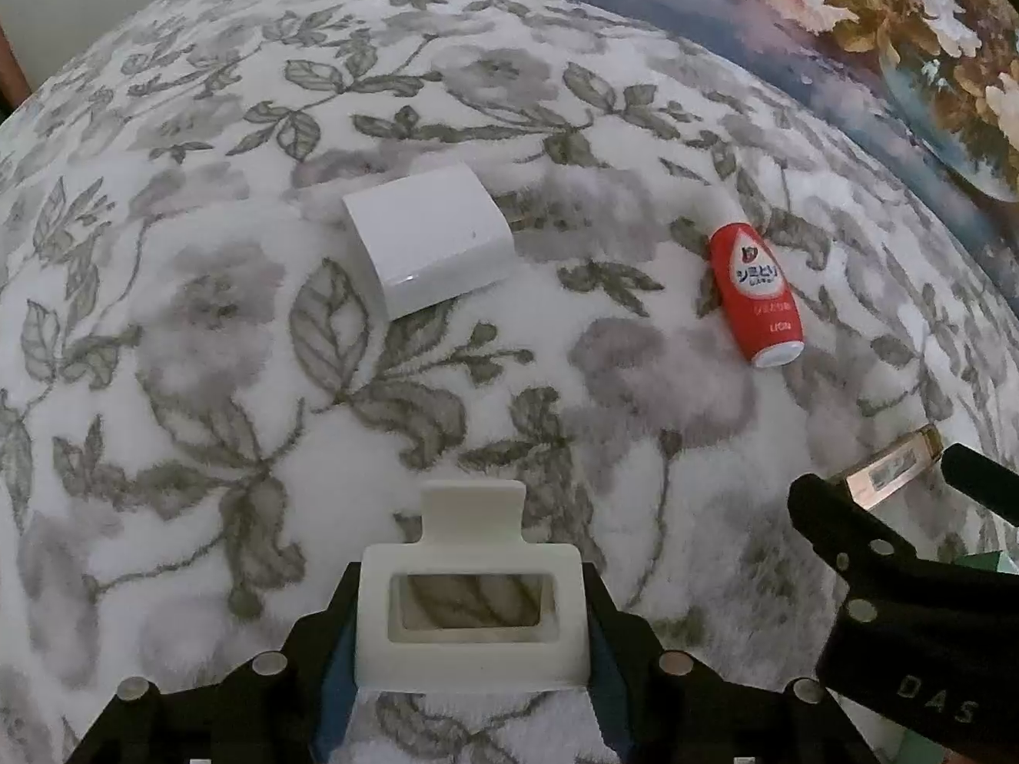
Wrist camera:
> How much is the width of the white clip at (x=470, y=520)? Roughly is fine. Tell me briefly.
In reality, the white clip at (x=470, y=520) is 50 millimeters wide.
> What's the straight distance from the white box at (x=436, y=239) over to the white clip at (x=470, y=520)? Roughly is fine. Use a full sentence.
The straight-line distance between the white box at (x=436, y=239) and the white clip at (x=470, y=520) is 80 millimeters.
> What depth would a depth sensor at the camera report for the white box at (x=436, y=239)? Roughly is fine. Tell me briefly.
The white box at (x=436, y=239) sits 126 millimeters from the camera.
